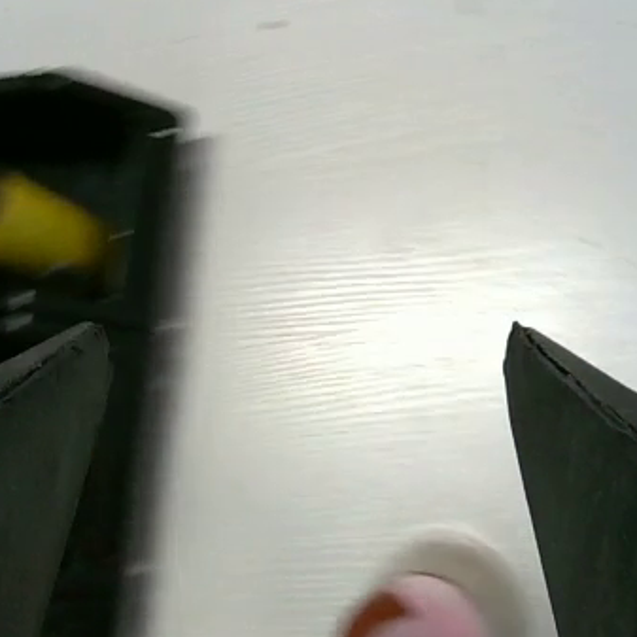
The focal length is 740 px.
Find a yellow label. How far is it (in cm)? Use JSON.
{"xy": [36, 233], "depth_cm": 34.3}
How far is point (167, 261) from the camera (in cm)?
40.3
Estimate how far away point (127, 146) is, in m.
0.386
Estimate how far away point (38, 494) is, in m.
0.116
